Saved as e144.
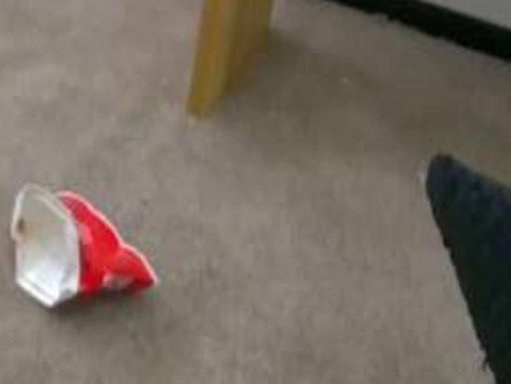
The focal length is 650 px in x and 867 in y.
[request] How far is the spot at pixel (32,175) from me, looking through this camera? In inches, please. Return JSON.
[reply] {"result_in": 28.3}
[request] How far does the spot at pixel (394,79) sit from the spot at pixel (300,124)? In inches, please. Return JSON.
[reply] {"result_in": 11.5}
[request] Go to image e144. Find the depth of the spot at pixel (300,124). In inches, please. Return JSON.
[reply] {"result_in": 38.6}
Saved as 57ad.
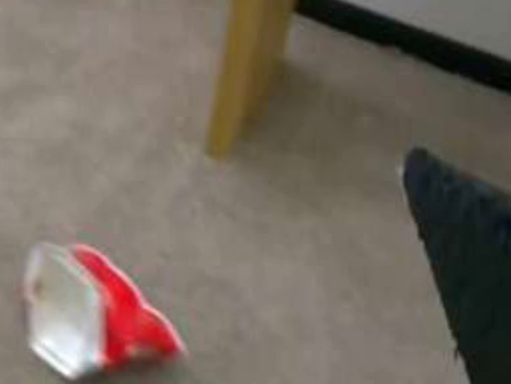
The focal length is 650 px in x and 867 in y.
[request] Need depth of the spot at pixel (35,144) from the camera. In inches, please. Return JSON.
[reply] {"result_in": 30.8}
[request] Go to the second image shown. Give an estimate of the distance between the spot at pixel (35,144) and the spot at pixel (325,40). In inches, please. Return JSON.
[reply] {"result_in": 29.0}
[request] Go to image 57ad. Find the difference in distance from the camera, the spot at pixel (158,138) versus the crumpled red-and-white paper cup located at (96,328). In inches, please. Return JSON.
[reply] {"result_in": 14.2}
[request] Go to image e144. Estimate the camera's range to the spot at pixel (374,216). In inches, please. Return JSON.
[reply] {"result_in": 33.2}
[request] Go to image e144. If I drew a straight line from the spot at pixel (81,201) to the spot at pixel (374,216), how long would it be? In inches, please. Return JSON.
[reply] {"result_in": 15.1}
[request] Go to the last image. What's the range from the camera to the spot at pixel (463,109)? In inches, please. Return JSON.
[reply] {"result_in": 49.3}
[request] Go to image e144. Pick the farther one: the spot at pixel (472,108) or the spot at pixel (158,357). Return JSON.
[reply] {"result": "spot at pixel (472,108)"}
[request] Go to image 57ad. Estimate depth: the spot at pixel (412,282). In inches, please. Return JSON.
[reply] {"result_in": 31.1}
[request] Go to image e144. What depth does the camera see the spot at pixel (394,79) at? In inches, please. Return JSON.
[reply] {"result_in": 47.2}
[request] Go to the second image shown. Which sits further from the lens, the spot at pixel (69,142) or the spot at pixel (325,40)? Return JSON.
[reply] {"result": "spot at pixel (325,40)"}
